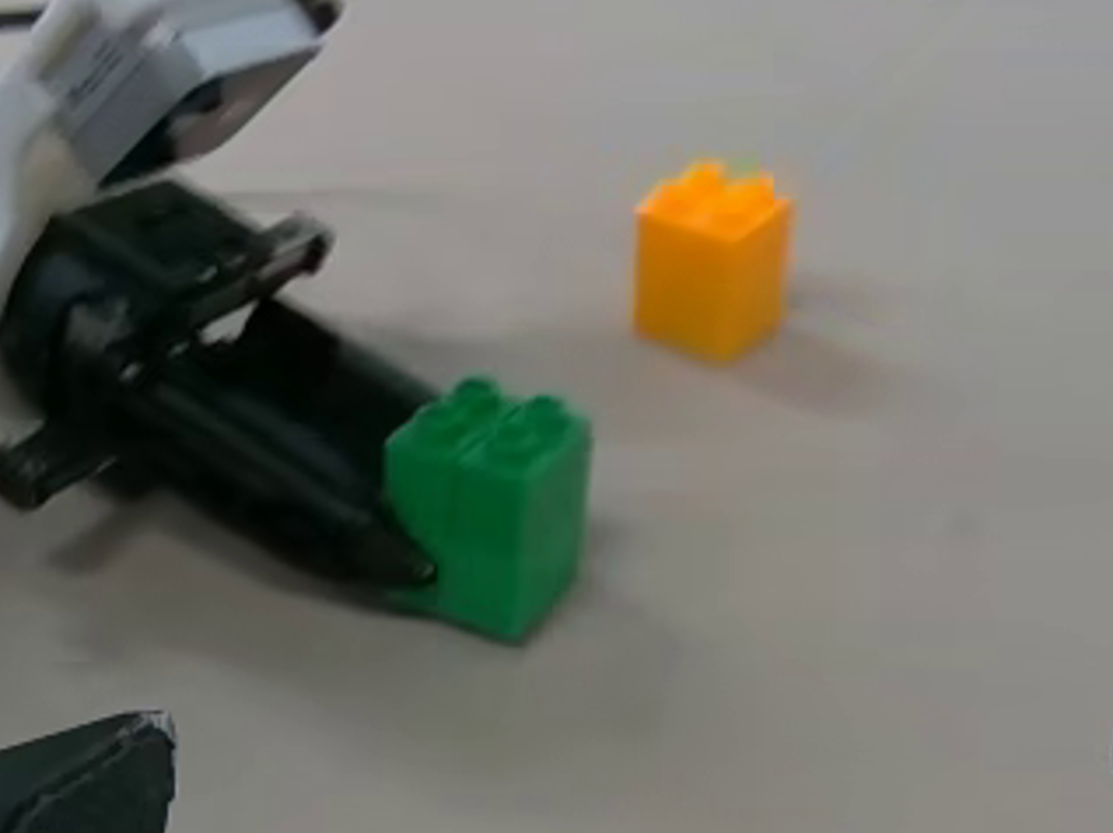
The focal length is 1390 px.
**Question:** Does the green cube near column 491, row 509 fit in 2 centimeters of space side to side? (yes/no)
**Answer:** no

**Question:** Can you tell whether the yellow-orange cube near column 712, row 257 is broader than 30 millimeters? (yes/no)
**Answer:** yes

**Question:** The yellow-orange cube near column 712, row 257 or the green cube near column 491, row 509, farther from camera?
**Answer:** the yellow-orange cube

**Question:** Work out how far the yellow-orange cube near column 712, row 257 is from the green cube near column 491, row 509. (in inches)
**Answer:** around 5.0 inches

